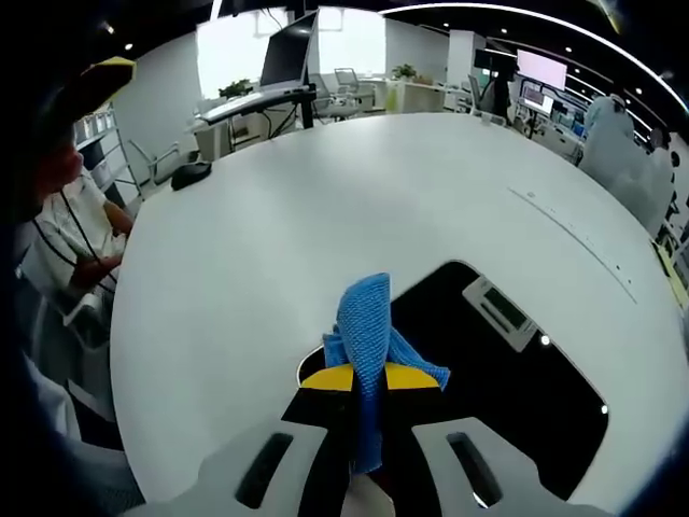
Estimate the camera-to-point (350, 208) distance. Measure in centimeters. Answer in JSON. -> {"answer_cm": 24.4}
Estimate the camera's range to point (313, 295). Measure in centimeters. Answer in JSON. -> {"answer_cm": 17.0}
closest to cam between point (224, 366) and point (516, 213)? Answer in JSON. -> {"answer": "point (224, 366)"}
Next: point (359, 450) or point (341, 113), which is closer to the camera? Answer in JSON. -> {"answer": "point (359, 450)"}
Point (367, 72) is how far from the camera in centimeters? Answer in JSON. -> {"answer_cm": 336.8}
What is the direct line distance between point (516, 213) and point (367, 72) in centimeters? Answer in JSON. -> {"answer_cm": 489.6}
